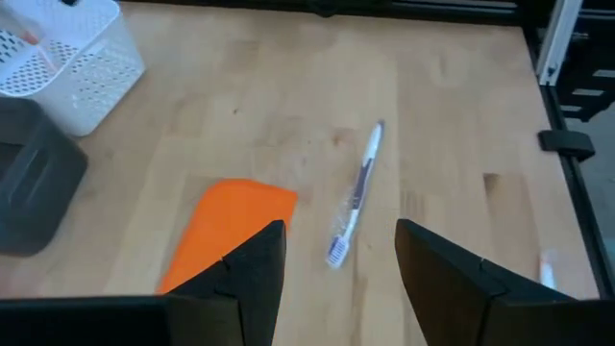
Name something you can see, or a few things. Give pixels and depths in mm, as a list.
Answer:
- dark grey bin [35,183]: 281 mm
- white perforated bin [71,71]: 308 mm
- wooden counter [452,125]: 373 mm
- black frame rail [588,210]: 323 mm
- blue handle [355,195]: 332 mm
- flat orange sheet [231,231]: 315 mm

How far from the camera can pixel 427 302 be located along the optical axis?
8.3 cm

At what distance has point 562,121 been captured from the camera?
374mm

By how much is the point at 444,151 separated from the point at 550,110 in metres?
0.155

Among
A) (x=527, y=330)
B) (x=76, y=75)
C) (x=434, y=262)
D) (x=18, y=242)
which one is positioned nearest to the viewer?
(x=527, y=330)

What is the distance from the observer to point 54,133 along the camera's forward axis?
0.967ft

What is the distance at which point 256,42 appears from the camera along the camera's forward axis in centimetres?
43.3

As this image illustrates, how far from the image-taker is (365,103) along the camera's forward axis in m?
0.387

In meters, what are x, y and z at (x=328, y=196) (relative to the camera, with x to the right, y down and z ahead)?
(0.019, 0.022, 0.333)

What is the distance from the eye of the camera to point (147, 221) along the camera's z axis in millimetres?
322

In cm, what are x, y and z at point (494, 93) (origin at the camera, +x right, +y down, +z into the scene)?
(23.5, -10.5, 39.4)

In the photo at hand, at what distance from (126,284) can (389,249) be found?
256 millimetres

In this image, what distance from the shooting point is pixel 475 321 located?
2.49 inches

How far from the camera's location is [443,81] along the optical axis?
40.3 cm

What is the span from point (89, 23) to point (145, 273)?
32.3cm

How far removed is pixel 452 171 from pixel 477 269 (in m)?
0.303

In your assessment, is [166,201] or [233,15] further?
[233,15]

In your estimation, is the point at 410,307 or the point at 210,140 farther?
the point at 210,140
